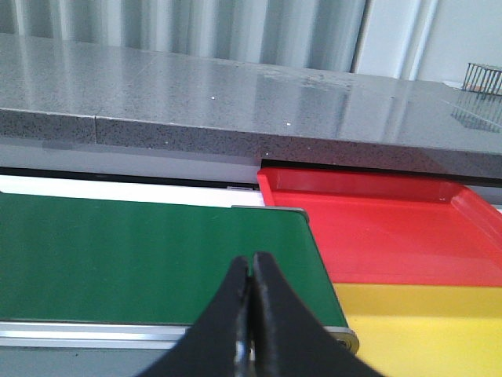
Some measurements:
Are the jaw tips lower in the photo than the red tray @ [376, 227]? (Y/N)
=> Y
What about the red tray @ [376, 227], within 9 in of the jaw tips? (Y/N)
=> N
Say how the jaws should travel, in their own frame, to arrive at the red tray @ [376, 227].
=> 6.4 in right; 6.6 in down; 14.2 in forward
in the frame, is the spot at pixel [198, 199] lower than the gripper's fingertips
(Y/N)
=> N
